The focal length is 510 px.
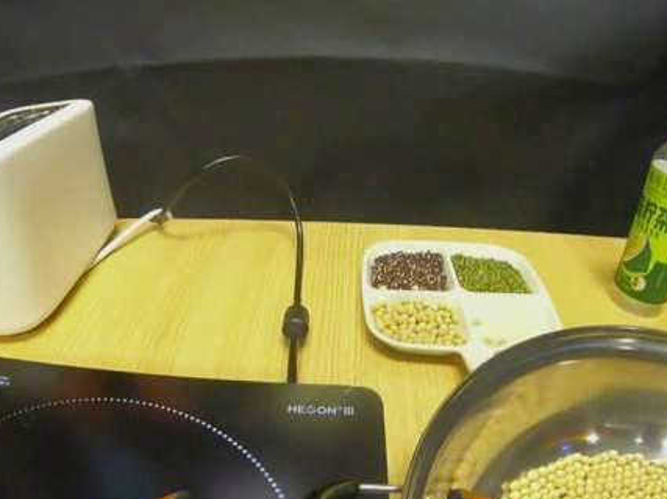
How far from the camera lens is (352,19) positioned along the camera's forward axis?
1.653 feet

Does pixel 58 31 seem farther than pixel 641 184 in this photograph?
No

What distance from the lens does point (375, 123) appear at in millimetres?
559

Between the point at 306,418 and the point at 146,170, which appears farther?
the point at 146,170

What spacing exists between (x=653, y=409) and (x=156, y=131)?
1.868ft

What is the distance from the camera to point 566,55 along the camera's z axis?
1.694ft

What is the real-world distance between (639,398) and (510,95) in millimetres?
437

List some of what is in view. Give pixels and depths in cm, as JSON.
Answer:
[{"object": "light wood-grain table", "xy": [216, 309], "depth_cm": 37.6}]

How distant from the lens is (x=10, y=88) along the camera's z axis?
1.637 feet

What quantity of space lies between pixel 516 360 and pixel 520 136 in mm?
438

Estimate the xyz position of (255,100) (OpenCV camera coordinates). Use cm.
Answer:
(-8.8, -19.4, 54.2)

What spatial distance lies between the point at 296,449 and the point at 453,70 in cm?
49.1

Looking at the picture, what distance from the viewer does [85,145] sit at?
0.41 metres

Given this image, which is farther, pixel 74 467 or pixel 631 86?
pixel 631 86

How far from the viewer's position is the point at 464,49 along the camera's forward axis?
0.52 m

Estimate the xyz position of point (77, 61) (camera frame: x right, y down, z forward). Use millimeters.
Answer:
(-302, -262, 501)

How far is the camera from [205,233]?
0.51 metres

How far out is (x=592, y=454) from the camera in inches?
8.56
